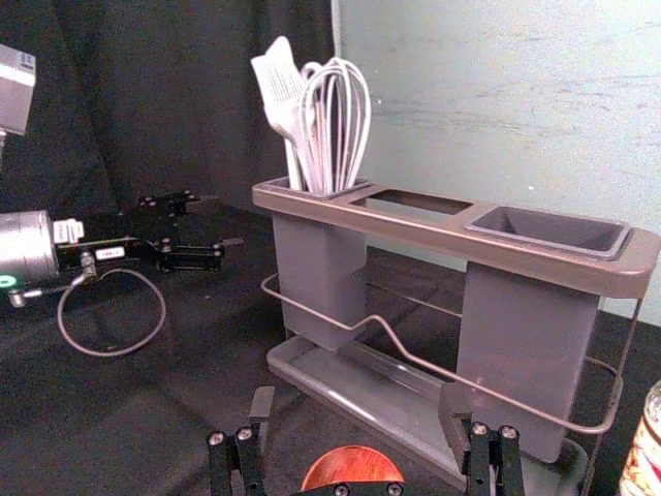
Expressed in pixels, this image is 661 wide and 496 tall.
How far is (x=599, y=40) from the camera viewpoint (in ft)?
1.91

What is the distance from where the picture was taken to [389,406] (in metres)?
0.30

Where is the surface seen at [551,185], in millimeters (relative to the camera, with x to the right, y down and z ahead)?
(378, -109, 691)

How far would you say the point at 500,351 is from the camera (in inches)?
8.19

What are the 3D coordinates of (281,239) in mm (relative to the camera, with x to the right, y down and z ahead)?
(-36, -7, 301)

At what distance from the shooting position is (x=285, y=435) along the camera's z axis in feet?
0.94

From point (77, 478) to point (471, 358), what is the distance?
0.26m

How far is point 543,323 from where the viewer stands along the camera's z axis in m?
0.19

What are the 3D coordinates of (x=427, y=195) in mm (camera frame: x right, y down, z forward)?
(62, -34, 259)

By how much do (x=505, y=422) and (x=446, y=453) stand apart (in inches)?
1.96

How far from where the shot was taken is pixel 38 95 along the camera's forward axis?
0.63 m

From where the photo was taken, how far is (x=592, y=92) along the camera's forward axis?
0.61 metres

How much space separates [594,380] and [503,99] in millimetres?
516

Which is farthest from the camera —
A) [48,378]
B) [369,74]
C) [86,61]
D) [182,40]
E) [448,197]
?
[369,74]

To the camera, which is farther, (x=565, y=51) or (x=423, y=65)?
(x=423, y=65)

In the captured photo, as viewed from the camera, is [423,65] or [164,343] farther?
[423,65]

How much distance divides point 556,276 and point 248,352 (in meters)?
0.28

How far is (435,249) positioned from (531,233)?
60mm

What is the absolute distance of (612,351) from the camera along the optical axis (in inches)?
14.59

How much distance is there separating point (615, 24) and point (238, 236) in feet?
2.06

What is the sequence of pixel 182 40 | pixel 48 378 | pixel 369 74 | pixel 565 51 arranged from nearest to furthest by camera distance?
pixel 48 378
pixel 565 51
pixel 182 40
pixel 369 74

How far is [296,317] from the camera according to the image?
320 mm

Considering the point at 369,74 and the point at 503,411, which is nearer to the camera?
the point at 503,411
